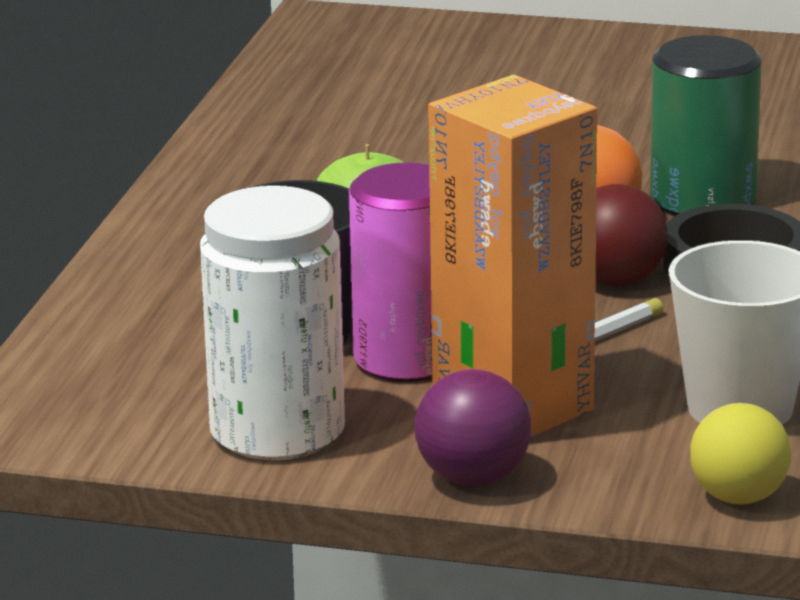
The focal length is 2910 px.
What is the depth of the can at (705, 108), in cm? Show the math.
Actual size ≈ 11.8 cm
Opposite edges: (704, 205), (707, 35)
Size in pixels = √((707 - 704)² + (205 - 35)²) = 170 px
Depth = focal length × actual size / size in pixels = 2910 × 11.8 / 170 = 202.0 cm
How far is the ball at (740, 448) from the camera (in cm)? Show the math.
Actual size ≈ 5.6 cm
Opposite edges: (740, 403), (740, 503)
Size in pixels = 503 - 403 = 100 px
Depth = focal length × actual size / size in pixels = 2910 × 5.6 / 100 = 163.0 cm
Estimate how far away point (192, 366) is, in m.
1.810
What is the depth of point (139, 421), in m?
1.746
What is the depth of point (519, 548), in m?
1.634
